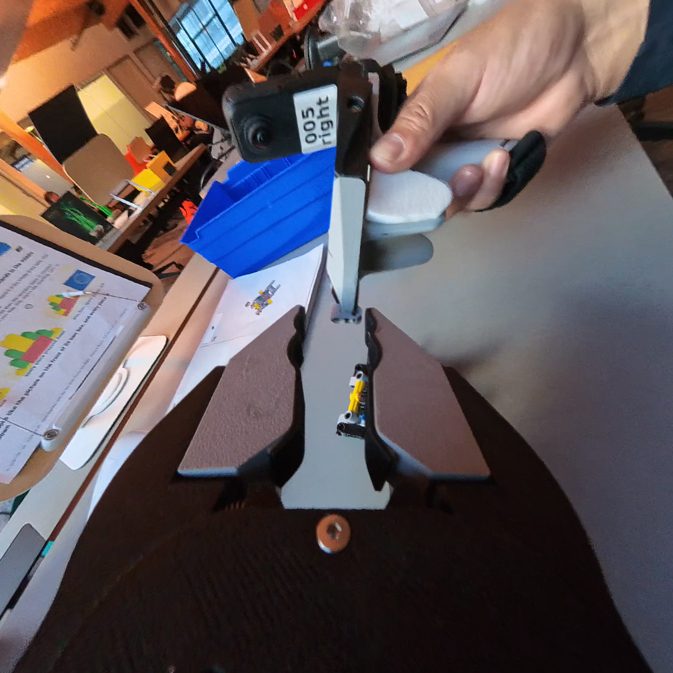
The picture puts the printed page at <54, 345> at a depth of 363 mm.
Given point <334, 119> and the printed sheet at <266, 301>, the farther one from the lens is the printed sheet at <266, 301>.
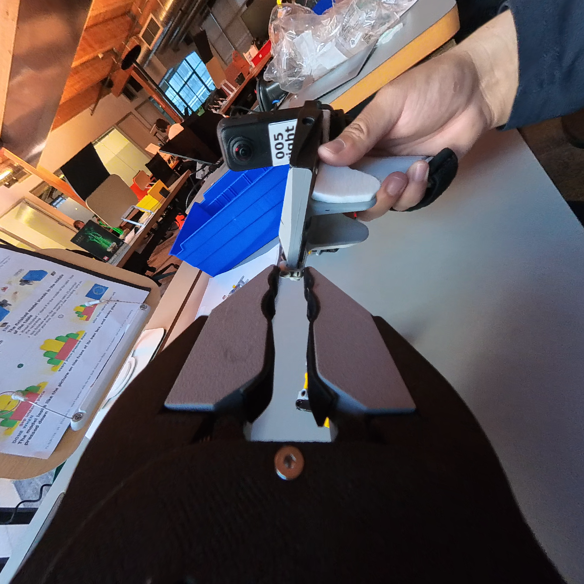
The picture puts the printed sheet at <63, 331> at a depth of 406 mm.
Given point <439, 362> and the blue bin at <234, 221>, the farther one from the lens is the blue bin at <234, 221>.
